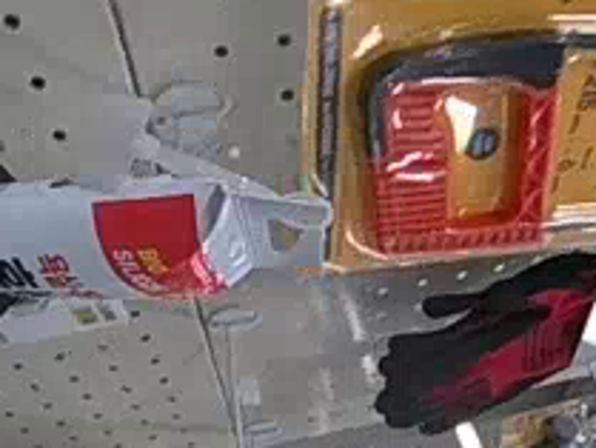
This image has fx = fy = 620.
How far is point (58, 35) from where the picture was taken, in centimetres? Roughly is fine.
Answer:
26 centimeters
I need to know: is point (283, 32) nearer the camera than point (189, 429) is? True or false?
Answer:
true
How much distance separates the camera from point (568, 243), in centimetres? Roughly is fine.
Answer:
29 centimeters
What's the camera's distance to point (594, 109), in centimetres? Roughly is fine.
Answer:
25 centimeters
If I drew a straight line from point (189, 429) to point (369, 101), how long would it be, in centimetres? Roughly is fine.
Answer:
40 centimeters
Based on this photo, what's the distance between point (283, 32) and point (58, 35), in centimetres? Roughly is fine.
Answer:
10 centimeters
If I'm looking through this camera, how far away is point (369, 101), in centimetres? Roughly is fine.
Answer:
22 centimeters
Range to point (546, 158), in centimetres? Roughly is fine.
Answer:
25 centimeters
